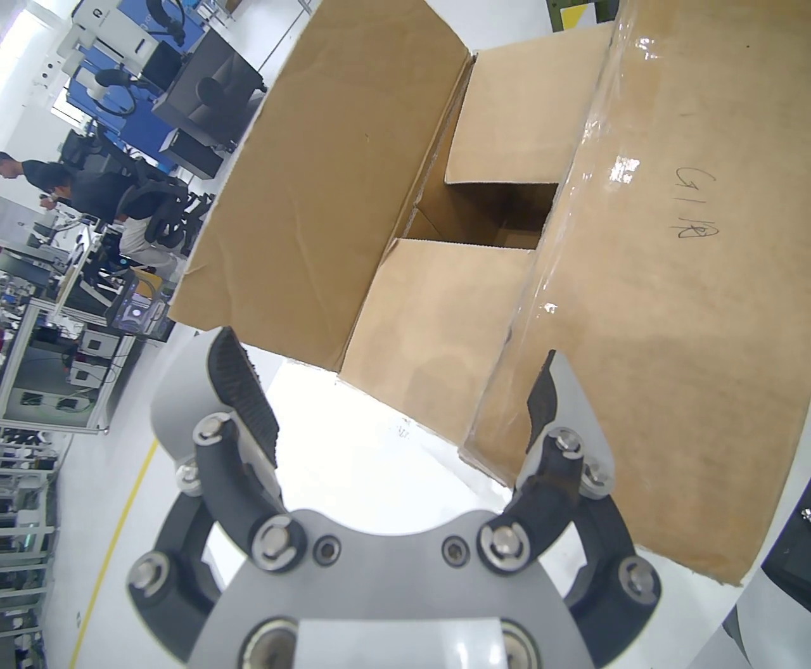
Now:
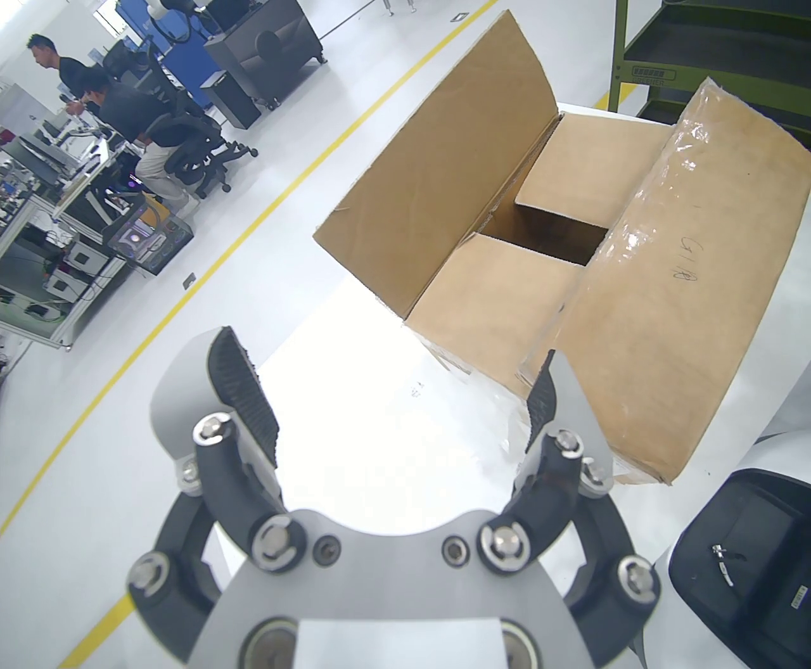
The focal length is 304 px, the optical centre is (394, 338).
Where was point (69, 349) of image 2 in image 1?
[106, 432]
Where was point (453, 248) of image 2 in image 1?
[375, 266]
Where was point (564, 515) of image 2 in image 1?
on the gripper
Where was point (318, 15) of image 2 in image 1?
[253, 47]
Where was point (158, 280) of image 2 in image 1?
[168, 346]
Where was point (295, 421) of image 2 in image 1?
[288, 487]
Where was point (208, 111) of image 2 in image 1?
[174, 172]
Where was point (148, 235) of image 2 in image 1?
[148, 307]
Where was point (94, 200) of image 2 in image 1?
[89, 287]
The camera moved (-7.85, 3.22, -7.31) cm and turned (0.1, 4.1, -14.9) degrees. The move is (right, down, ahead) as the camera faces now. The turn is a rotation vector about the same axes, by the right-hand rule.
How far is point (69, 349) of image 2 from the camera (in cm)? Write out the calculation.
Match in image 1: (106, 432)
Lens distortion: too large to triangulate
Depth by eye ≈ 264.2 cm
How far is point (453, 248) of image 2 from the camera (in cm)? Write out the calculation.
Match in image 1: (375, 266)
Lens distortion: small
Corrected for the turn = (375, 266) rotated by (-0.1, -4.1, 14.9) degrees = (373, 261)
Disparity in x = 373 - 453 = -80 px
Pixels from centre = 373 - 394 = -21 px
Depth = (focal length · move right - pixels from centre · move ahead) / disparity = (304 · (-7.85) - (-21) · (-7.31)) / (-80) = (-2386.4 - 153.51) / (-80) = -2539.91 / (-80) = 31.7 cm
